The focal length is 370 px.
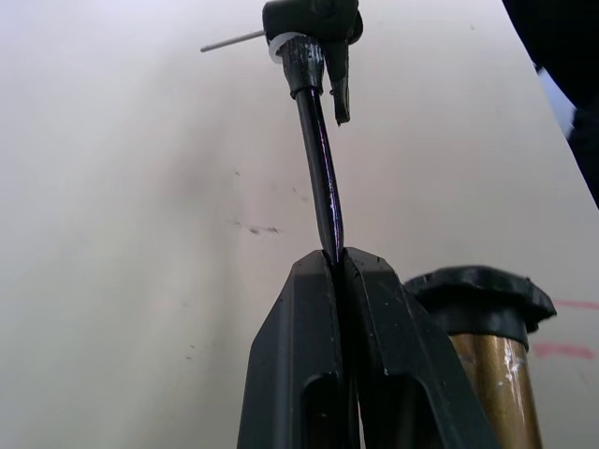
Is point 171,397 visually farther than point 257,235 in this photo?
No

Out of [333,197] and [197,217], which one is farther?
[197,217]

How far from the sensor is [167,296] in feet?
0.469

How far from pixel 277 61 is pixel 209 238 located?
0.253 feet

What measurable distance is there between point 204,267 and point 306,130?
0.239ft

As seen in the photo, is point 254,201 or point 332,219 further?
point 254,201

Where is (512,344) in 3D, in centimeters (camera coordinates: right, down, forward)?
(6.6, 3.6, 11.1)

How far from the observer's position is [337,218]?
9.8 cm

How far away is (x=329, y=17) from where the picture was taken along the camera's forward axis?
11.0 centimetres

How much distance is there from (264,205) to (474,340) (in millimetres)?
98

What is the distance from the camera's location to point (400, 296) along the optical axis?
2.77 inches

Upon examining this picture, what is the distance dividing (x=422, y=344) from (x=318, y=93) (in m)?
0.079

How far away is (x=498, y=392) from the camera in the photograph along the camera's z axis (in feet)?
0.349

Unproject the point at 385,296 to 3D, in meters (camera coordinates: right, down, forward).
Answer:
(0.017, 0.013, 0.070)

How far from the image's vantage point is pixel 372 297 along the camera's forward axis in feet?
0.228

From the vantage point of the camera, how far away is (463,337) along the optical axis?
113mm

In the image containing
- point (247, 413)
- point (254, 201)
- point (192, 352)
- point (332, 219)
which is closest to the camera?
point (247, 413)

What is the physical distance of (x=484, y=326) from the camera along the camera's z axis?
0.112 m

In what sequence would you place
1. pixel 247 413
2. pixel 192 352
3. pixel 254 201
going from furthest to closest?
pixel 254 201, pixel 192 352, pixel 247 413

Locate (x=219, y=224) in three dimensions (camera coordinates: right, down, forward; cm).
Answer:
(-3.3, -0.1, 16.2)

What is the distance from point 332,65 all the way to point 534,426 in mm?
122

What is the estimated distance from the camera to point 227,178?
178mm

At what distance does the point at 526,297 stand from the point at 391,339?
0.076m
